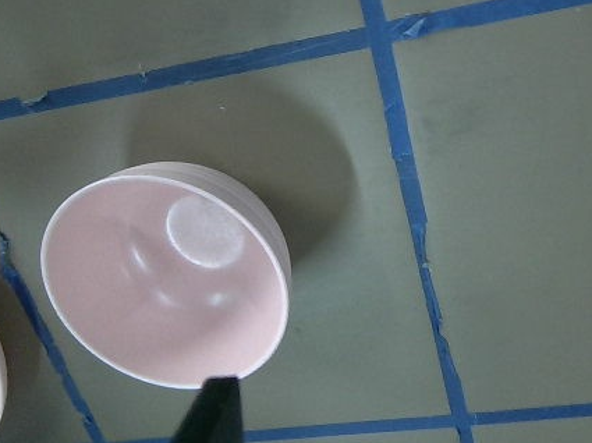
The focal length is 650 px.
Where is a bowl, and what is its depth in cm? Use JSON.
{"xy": [165, 258], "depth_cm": 36.1}
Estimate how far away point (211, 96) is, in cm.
31.9
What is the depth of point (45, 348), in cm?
40.2
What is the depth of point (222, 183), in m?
0.307
